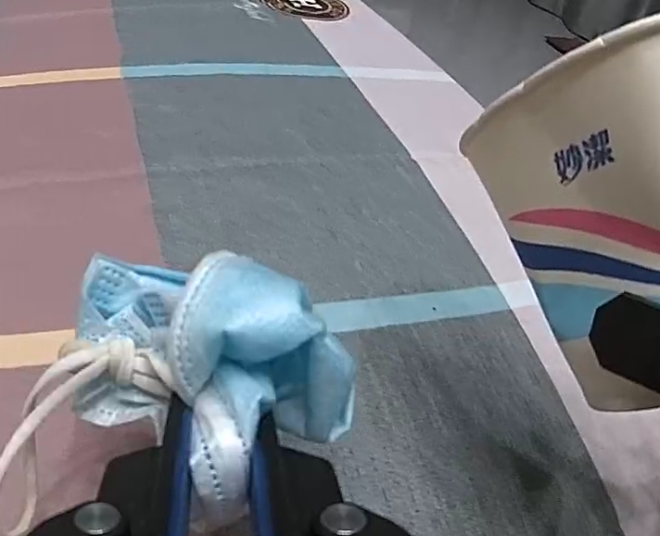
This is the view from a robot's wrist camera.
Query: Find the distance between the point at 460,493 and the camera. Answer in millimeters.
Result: Roughly 192 millimeters from the viewpoint.
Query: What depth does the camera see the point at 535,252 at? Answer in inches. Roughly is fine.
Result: Maybe 6 inches.
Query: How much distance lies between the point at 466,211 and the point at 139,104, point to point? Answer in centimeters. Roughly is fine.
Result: Straight line: 20 centimeters.
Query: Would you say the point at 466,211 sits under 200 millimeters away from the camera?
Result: nope
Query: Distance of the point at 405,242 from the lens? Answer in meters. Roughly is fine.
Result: The point at 405,242 sits about 0.28 meters away.
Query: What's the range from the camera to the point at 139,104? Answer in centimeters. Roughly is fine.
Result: 31 centimeters, roughly.
